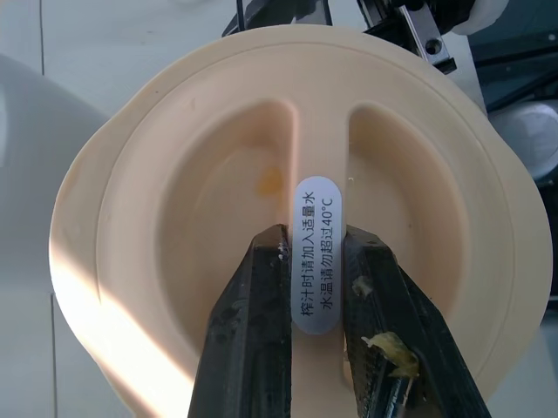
### Along the viewing direction, how far away is point (x=166, y=406) (millimetres)? Format: JSON
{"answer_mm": 87}

### Where along the depth axis is point (x=415, y=208), counting from the camera (millimetres)? Format: JSON
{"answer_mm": 116}

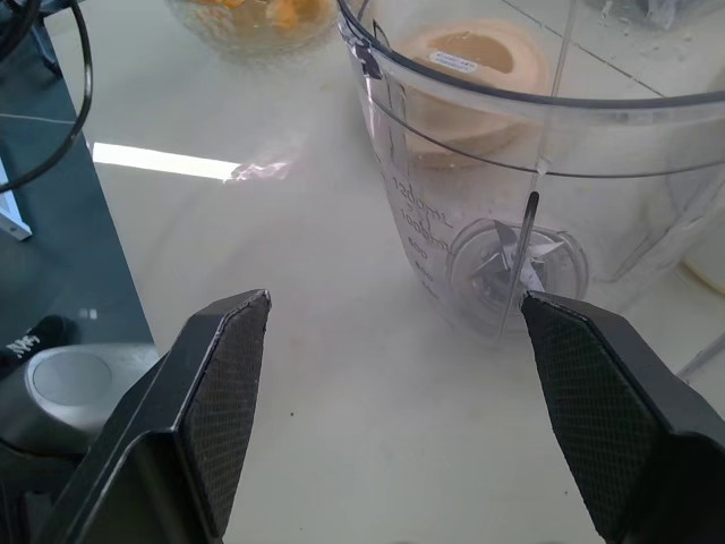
### Along the viewing direction, how far away is point (x=598, y=434) (millimetres)? Format: JSON
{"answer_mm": 69}

### Where along the depth axis is point (x=593, y=411), counting from the camera (millimetres)? Format: JSON
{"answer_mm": 71}

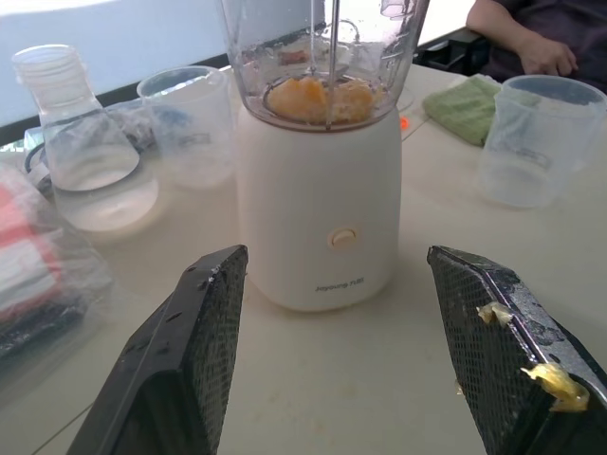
### Along the viewing direction, how far away is point (x=329, y=415) (millimetres)? Format: JSON
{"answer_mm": 245}

### Where along the depth axis is point (x=352, y=129), counting from the camera (millimetres)? Format: JSON
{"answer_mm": 222}

